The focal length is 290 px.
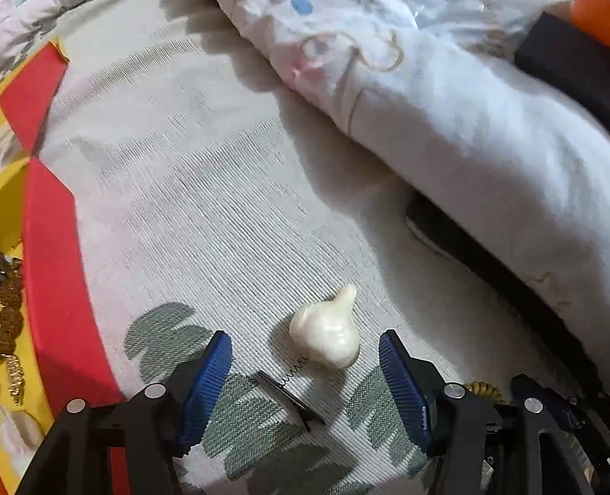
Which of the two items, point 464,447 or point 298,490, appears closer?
point 464,447

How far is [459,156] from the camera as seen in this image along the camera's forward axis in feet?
0.391

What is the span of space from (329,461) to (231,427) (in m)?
0.051

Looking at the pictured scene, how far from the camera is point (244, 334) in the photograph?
5.34 inches

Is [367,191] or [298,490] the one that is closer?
[298,490]

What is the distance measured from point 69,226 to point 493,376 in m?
0.290

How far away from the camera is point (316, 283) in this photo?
0.151 meters

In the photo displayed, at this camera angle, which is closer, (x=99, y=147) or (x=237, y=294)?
(x=237, y=294)

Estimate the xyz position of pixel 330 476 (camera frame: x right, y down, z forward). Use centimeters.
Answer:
(1.3, 11.3, 11.0)

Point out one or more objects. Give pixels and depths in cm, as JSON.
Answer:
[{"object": "white garlic-shaped charm", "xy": [327, 332], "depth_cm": 11.4}, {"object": "thin black clip", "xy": [293, 401], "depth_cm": 12.4}]

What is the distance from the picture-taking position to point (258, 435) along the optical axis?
0.381 ft

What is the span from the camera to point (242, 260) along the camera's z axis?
15.2 cm

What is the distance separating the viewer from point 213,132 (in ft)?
0.582

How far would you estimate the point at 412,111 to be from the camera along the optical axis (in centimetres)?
12.7

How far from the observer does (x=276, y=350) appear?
134 millimetres

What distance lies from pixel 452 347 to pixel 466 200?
8.5cm

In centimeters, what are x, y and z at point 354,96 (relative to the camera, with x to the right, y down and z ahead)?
(2.8, -8.6, 14.6)

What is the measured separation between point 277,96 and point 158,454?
208mm
